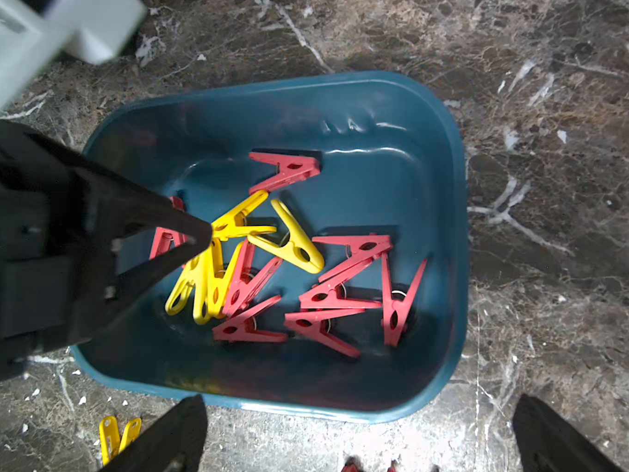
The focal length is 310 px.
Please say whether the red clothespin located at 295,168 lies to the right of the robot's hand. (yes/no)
No.
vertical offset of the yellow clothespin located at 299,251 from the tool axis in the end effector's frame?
Down by 2.4 cm.
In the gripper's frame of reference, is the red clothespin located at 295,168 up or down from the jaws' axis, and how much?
Up by 2.4 cm.
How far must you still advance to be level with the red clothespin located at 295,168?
Approx. 16.2 cm.
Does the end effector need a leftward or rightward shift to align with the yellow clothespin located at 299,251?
Left.
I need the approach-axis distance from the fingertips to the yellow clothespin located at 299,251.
Approx. 13.0 cm.
